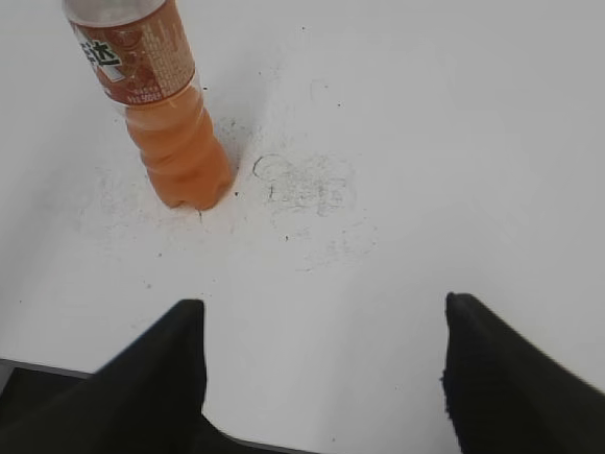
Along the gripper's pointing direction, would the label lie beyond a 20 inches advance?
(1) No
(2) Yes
1
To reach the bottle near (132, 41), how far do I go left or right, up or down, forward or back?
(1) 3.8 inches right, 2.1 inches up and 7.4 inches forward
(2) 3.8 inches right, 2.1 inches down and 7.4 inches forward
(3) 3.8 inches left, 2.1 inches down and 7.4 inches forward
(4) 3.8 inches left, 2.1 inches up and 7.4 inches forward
4
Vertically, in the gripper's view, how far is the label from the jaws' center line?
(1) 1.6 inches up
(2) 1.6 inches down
1
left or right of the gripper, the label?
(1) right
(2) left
2
